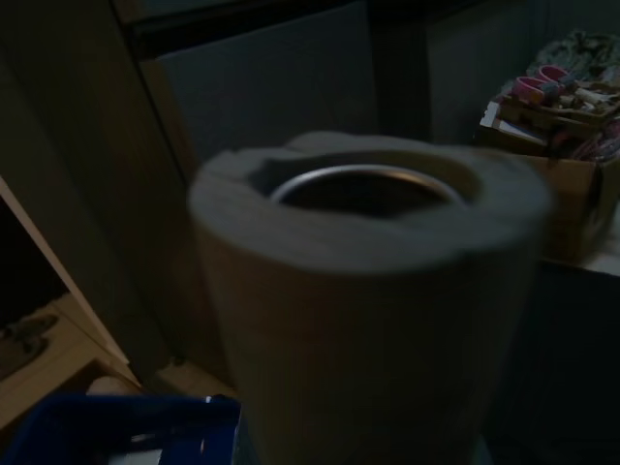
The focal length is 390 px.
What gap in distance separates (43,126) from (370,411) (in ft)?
3.171

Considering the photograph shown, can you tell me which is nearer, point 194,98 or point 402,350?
point 402,350

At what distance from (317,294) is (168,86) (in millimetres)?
517

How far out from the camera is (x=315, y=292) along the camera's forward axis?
7.2 centimetres

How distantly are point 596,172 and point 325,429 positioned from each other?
109.0cm

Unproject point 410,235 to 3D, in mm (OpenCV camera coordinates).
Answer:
(20, 2, 77)

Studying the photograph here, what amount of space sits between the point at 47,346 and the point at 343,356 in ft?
4.975

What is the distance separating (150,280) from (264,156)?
0.888m

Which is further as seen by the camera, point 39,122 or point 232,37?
point 39,122

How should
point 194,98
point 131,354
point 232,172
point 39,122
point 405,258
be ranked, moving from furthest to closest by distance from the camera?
point 131,354 → point 39,122 → point 194,98 → point 232,172 → point 405,258

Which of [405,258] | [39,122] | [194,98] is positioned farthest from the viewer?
[39,122]

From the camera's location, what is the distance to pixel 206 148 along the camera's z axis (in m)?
0.568

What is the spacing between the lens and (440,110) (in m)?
1.026

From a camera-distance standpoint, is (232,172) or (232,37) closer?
(232,172)

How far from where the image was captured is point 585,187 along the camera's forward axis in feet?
3.059

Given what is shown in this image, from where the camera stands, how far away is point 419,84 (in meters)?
0.957

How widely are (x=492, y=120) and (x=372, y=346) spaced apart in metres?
1.213

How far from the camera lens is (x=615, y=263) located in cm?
103.4

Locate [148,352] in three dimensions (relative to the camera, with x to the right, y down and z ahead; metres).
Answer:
(-0.437, 0.340, 1.069)

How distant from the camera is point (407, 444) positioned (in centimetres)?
9.6

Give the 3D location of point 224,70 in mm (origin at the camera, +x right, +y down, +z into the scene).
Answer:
(-121, -225, 562)

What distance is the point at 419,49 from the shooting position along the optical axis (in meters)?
0.921

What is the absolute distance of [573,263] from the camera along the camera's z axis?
1.038 meters
